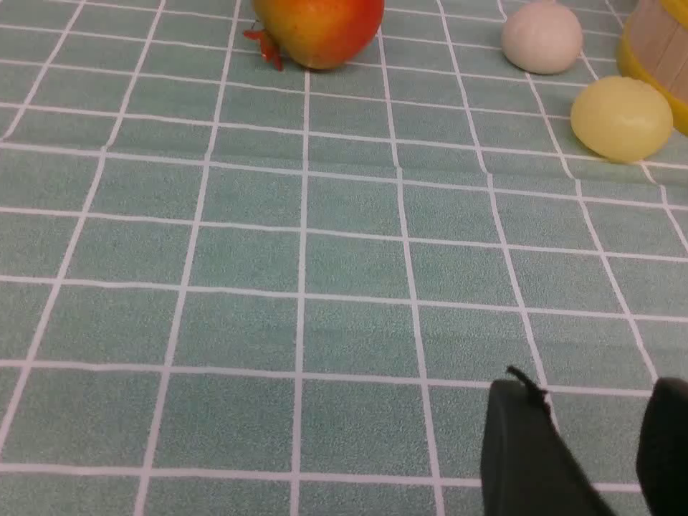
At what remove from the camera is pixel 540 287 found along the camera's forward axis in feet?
0.946

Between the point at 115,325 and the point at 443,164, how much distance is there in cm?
18.6

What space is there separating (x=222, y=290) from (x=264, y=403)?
0.054 metres

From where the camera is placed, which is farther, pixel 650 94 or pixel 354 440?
pixel 650 94

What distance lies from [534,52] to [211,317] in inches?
11.04

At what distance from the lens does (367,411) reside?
232 mm

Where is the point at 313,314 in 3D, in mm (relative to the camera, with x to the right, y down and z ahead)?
(-12, 23, 258)

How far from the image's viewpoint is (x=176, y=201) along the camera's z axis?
11.51 inches

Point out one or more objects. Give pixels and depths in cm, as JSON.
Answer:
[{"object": "yellow bun", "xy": [621, 118], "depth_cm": 34.6}]

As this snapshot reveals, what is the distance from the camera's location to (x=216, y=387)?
0.229 meters

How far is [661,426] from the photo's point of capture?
4.15 inches

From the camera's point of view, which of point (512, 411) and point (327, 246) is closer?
point (512, 411)

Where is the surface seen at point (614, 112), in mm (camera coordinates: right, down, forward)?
(144, -77, 347)

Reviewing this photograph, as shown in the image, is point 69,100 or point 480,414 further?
point 69,100

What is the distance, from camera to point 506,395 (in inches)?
4.20

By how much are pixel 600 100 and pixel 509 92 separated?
0.212 ft

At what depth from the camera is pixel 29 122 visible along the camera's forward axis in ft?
1.038

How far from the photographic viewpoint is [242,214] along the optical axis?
0.959 ft
